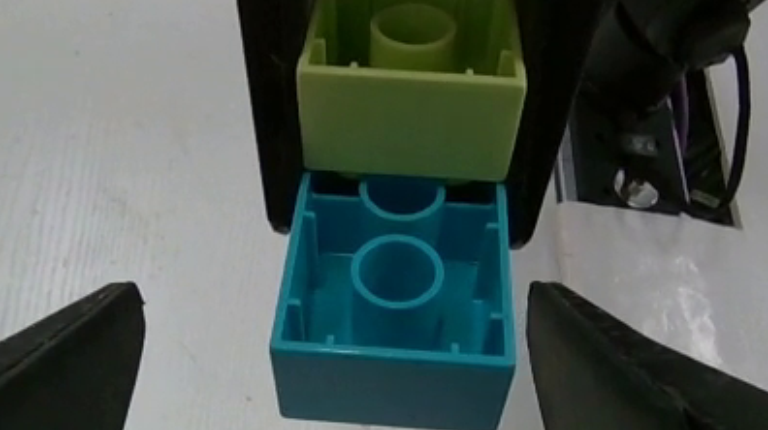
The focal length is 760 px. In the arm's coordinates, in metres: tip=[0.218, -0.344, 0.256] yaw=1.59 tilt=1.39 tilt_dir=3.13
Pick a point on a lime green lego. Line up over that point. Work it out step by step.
Lime green lego: pixel (412, 68)
Spot straight below the gripper: (328, 298)
Offset right in the image ~ 0.005 m
Offset up in the image ~ 0.017 m
Image right, in the arm's axes = (cos(yaw), sin(yaw)) = (cos(1.59), sin(1.59)) = (-0.019, 1.000)
Image up, in the arm's axes = (-sin(yaw), cos(yaw)) = (-1.000, -0.019)
Move = offset right * image right + offset up * image up = 0.005 * (-0.019, 1.000) + 0.017 * (-1.000, -0.019) = (-0.017, 0.005) m
New position = tip + move = (0.218, -0.344) + (-0.017, 0.005) = (0.201, -0.339) m
Distance to move = sqrt((-0.017)**2 + 0.005**2) = 0.018 m
Lined up before the move (within 0.02 m)? 0.018 < 0.02, so yes
